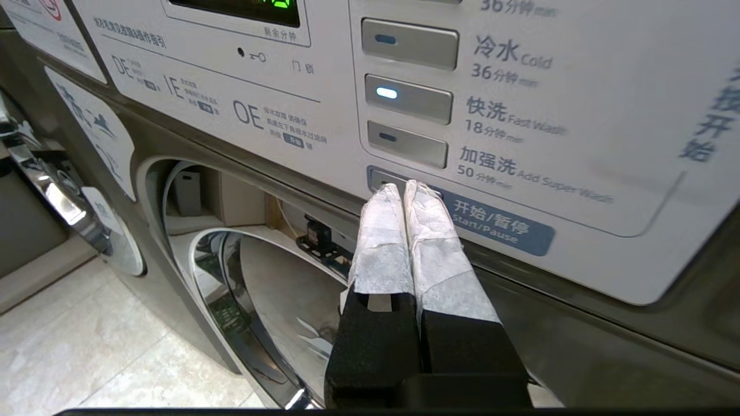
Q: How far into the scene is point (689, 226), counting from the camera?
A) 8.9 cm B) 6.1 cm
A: A
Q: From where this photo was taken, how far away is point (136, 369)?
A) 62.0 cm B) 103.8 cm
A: B
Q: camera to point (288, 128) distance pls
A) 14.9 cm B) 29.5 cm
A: A
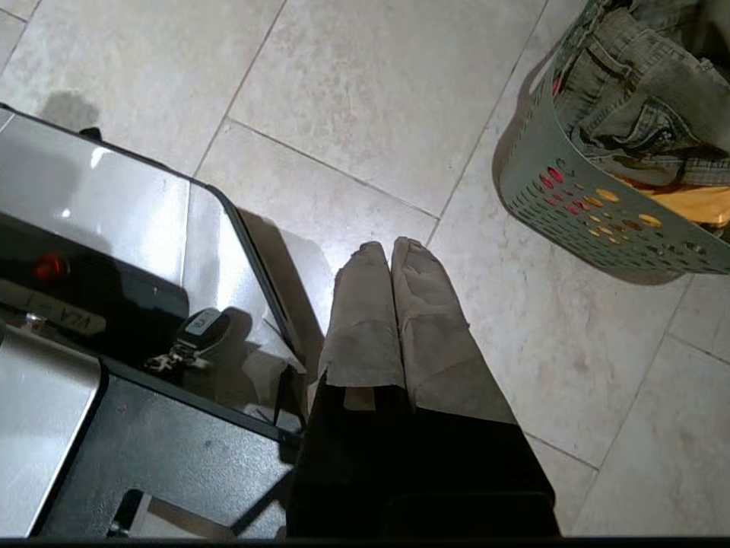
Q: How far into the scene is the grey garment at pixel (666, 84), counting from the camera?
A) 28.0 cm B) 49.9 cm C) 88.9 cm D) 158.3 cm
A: B
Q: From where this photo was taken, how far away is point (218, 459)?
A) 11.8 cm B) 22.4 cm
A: B
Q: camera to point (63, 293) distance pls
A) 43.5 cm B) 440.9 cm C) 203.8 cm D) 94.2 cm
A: A
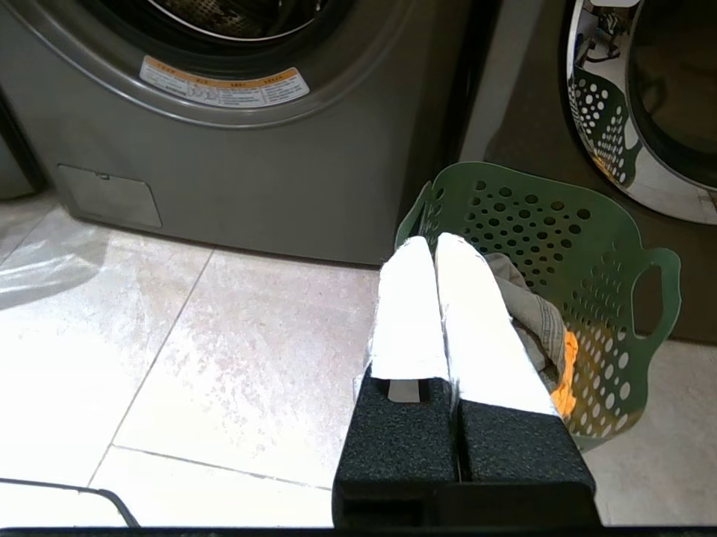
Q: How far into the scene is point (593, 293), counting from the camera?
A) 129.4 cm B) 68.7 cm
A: B
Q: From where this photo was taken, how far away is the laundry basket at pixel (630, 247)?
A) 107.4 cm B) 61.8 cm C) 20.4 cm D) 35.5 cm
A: B
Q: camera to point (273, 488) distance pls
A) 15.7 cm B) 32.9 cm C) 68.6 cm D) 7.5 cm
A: C
